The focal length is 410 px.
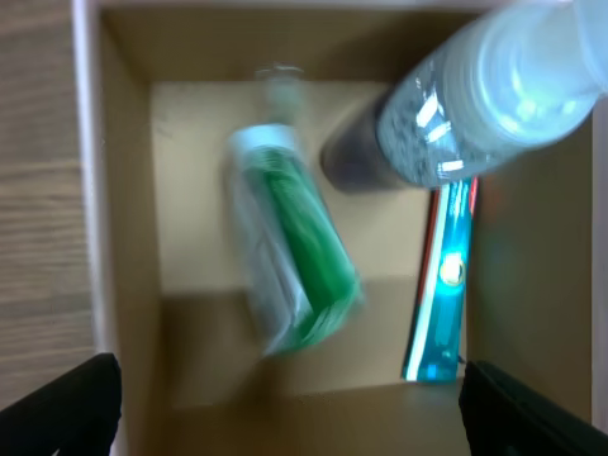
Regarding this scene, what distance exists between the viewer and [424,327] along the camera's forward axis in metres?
0.244

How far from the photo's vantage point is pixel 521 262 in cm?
20.1

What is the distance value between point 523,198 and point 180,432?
8.15 inches

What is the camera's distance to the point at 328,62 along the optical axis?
0.201 metres

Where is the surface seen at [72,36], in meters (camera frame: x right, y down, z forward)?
(-0.121, -0.100, 0.211)

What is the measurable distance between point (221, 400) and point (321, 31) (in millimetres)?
197

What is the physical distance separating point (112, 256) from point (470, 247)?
0.191 meters

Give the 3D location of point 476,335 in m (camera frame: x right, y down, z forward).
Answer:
(0.102, 0.063, 0.245)

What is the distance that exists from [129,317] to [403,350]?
0.165 metres

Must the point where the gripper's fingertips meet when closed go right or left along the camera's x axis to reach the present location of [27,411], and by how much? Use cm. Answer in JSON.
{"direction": "left", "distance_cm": 4.2}

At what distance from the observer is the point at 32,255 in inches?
8.40

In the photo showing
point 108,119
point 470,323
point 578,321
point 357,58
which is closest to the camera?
point 108,119

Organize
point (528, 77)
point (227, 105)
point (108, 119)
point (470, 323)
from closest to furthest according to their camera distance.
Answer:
point (528, 77) → point (108, 119) → point (227, 105) → point (470, 323)

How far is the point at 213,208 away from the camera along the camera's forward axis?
0.227 m

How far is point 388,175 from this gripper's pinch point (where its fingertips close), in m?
0.093

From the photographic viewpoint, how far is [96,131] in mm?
125

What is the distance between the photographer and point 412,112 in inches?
5.26

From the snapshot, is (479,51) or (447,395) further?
(447,395)

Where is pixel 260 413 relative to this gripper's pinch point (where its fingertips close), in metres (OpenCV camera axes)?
(-0.021, 0.069, 0.133)

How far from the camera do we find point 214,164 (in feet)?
0.739

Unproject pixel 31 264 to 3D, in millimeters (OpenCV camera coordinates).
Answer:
(-145, 19, 213)

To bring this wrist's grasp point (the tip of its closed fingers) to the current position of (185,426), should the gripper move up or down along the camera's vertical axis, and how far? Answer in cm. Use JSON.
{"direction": "down", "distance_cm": 7.2}

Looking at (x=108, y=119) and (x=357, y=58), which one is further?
(x=357, y=58)

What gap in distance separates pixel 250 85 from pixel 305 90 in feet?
0.102

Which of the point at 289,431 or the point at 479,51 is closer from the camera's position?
the point at 479,51

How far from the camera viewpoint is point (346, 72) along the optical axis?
0.218 metres

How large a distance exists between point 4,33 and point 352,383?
0.268 m
